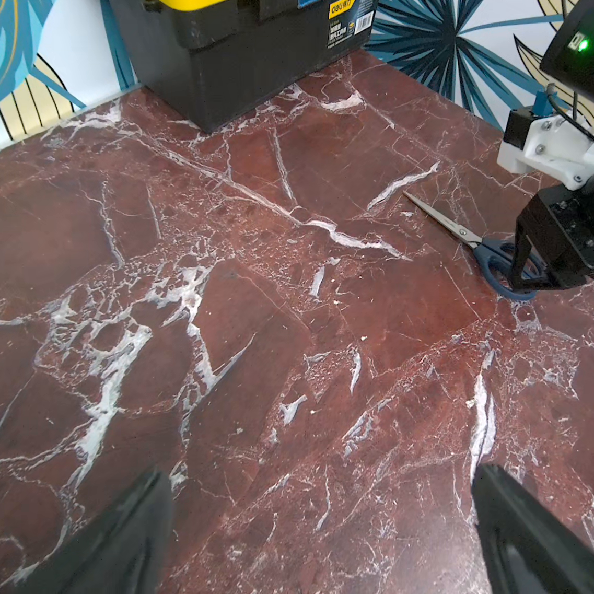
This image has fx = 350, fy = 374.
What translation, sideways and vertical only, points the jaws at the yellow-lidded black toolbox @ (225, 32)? Left by 90 millimeters, then up by 134 millimeters
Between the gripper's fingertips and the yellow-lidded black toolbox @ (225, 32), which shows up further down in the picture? The gripper's fingertips
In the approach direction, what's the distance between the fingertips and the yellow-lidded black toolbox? 335 millimeters
